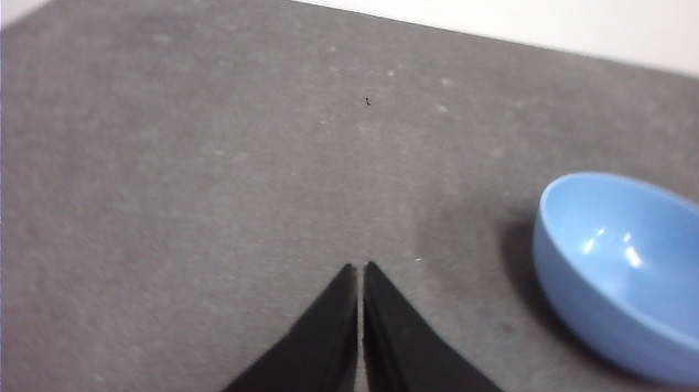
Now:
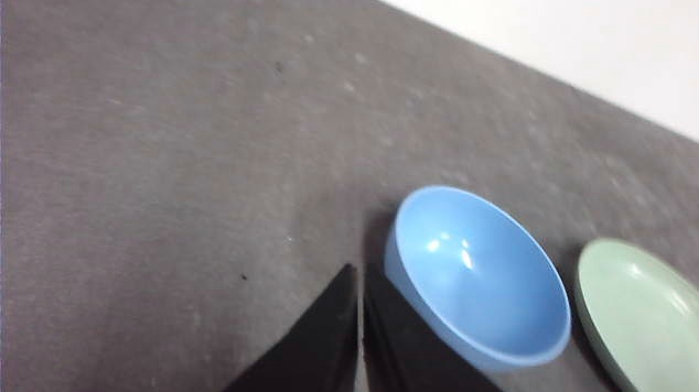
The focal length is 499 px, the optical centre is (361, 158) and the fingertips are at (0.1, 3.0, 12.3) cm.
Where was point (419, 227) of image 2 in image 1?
[569, 221]
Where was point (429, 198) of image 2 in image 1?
[571, 186]
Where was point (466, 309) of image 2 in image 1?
[653, 306]
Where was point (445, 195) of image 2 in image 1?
[590, 181]
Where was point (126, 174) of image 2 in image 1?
[239, 215]
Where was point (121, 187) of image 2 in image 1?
[237, 227]
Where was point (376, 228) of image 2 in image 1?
[511, 239]
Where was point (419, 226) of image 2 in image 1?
[569, 220]
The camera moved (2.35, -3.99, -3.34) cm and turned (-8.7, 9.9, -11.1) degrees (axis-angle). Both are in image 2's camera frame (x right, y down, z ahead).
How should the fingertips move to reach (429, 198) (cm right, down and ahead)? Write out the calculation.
Match in image 1: (571, 186)
Lens distortion: small
With the camera's turn undone = (571, 186) rotated by (8.7, -9.9, 11.1) degrees = (474, 141)
Disparity in y = 141 - 198 = -57 px
Pixels from centre = 141 - 158 = -17 px
Depth = (focal length × move down - pixels from centre × move ahead) / disparity = (499 × (-3.99) - (-17) × (-3.34)) / (-57) = (-1991.01 - 56.78) / (-57) = -2047.79 / (-57) = 35.9 cm
Right of the camera = (x - centre x) × depth / focal length = (429 - 361) × 35.9 / 499 = 4.9 cm
Down from the camera = (y - centre y) × depth / focal length = (198 - 158) × 35.9 / 499 = 2.9 cm
Offset = (right, down, depth) - fingertips = (4.9, 2.9, 35.9) - (0.1, 3.0, 12.3) = (4.8, -0.1, 23.6) cm
Between the fingers? no
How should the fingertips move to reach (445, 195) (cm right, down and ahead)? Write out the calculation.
Match in image 1: (590, 181)
Lens distortion: small
With the camera's turn undone = (590, 181) rotated by (8.7, -9.9, 11.1) degrees = (492, 139)
Disparity in y = 139 - 195 = -56 px
Pixels from centre = 139 - 158 = -19 px
Depth = (focal length × move down - pixels from centre × move ahead) / disparity = (499 × (-3.99) - (-19) × (-3.34)) / (-56) = (-1991.01 - 63.46) / (-56) = -2054.47 / (-56) = 36.7 cm
Right of the camera = (x - centre x) × depth / focal length = (445 - 361) × 36.7 / 499 = 6.2 cm
Down from the camera = (y - centre y) × depth / focal length = (195 - 158) × 36.7 / 499 = 2.7 cm
Offset = (right, down, depth) - fingertips = (6.2, 2.7, 36.7) - (0.1, 3.0, 12.3) = (6.1, -0.3, 24.4) cm
Between the fingers? no
